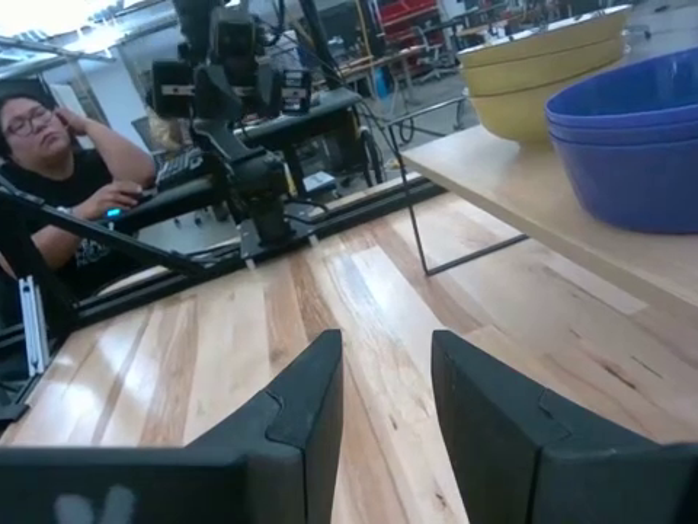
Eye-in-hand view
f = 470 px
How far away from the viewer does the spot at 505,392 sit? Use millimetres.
Looks like 74 millimeters.
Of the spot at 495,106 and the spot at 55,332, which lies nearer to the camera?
That's the spot at 495,106.
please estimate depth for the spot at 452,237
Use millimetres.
It's roughly 641 millimeters from the lens.
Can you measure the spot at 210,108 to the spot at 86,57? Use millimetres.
Roughly 4402 millimeters in a straight line.
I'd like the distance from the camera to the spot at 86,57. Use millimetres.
The depth is 4056 millimeters.
